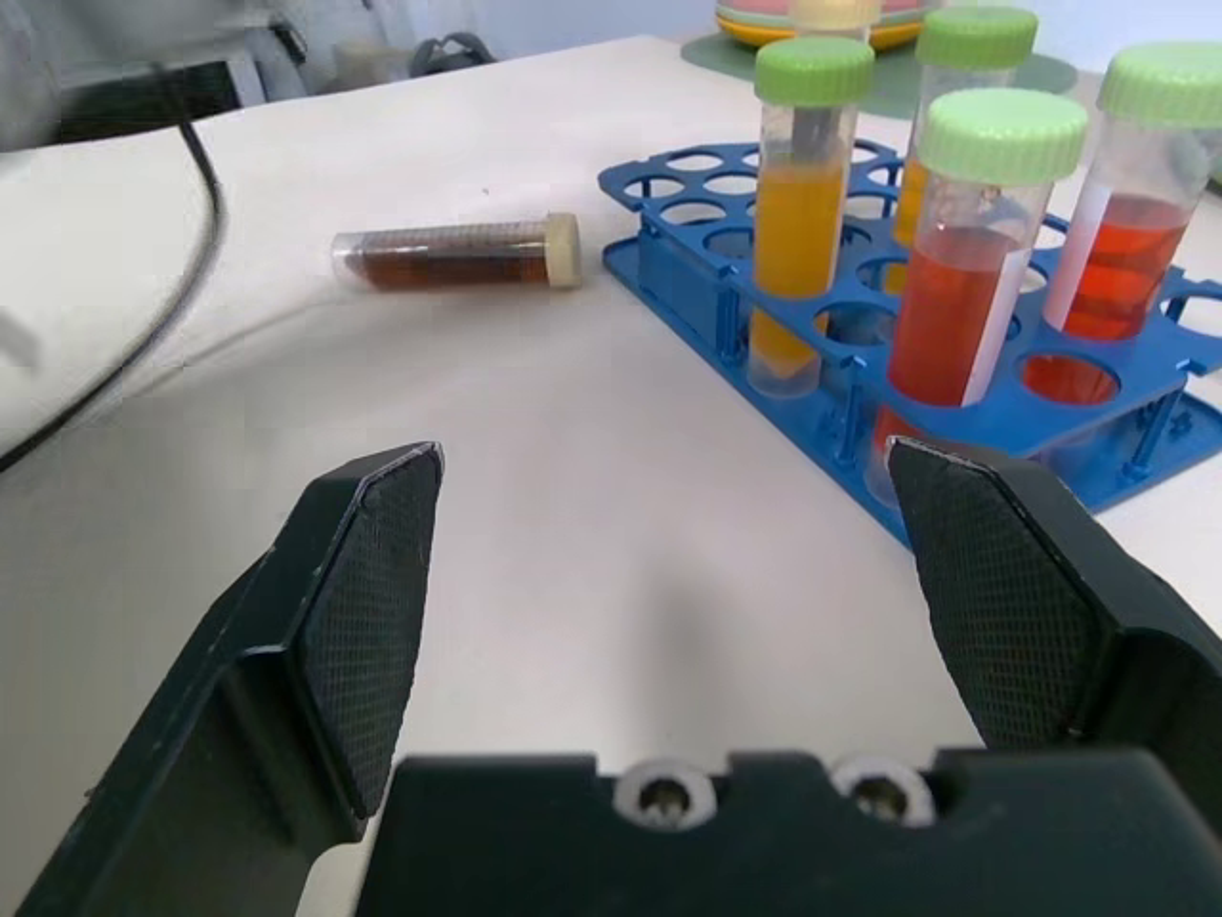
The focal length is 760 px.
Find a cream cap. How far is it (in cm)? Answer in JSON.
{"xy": [562, 251], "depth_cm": 34.2}
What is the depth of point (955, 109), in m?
0.17
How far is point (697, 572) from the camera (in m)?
0.22
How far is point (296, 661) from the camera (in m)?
0.06
